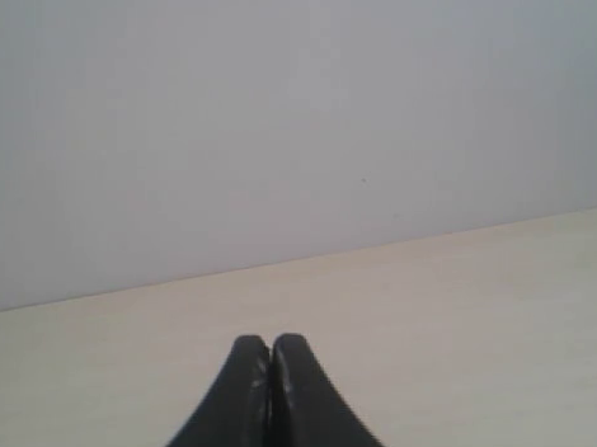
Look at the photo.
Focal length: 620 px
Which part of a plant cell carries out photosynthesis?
The chloroplast
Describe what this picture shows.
A dark two-fingered gripper points out over an empty, pale tan surface with a plain greyish wall behind it.
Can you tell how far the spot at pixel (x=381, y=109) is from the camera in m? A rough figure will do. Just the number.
0.62
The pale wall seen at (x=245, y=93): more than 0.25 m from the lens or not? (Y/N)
Y
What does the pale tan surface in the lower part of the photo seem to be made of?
Possibly light wood or laminate
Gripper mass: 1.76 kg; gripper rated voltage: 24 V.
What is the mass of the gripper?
The gripper's mass is 1.76 kg.
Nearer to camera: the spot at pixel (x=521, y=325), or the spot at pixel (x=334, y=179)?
spot at pixel (x=521, y=325)
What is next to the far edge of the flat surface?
A plain pale wall
